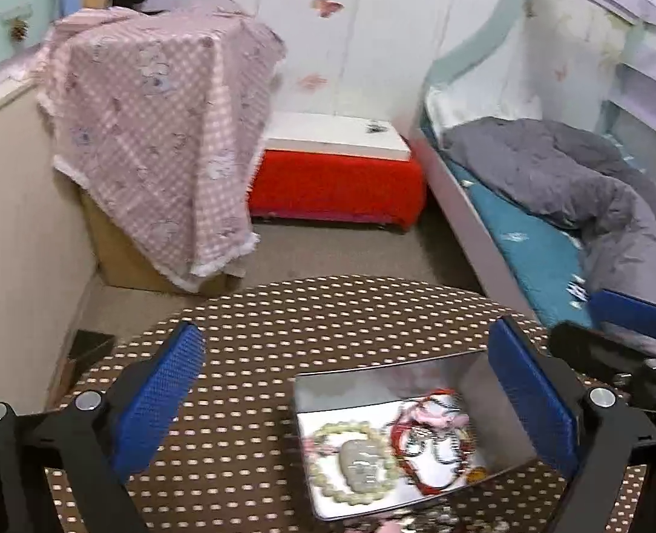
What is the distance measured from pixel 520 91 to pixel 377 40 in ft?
2.462

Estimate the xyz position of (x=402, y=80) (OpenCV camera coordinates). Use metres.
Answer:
(0.321, -0.800, 1.449)

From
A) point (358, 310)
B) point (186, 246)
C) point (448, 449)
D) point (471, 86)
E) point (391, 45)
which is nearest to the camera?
point (448, 449)

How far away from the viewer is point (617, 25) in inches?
47.04

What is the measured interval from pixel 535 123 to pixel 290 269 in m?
1.178

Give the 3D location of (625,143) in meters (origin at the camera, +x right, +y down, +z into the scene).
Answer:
(1.634, -0.621, 1.485)

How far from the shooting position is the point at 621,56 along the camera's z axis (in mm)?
1312

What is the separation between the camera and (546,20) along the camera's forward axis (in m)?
1.228

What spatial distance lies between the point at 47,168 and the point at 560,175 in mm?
1537

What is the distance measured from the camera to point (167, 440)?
0.231 metres

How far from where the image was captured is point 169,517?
0.189 meters

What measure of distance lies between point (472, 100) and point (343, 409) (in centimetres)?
160.2

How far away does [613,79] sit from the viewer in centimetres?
141.3

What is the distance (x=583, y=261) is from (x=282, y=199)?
108.6 cm

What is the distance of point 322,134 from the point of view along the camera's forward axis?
1.376m

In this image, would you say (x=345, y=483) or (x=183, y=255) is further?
(x=183, y=255)

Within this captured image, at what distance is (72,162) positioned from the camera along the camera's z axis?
2.584 ft

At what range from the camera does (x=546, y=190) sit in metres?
1.041

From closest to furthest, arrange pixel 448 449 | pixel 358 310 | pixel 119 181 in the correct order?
1. pixel 448 449
2. pixel 358 310
3. pixel 119 181

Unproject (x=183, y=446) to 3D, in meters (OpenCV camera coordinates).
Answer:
(-0.103, 0.131, 0.230)

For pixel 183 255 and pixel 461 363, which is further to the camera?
pixel 183 255

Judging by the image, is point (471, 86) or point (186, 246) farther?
point (471, 86)

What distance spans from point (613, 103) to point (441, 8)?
3.859ft
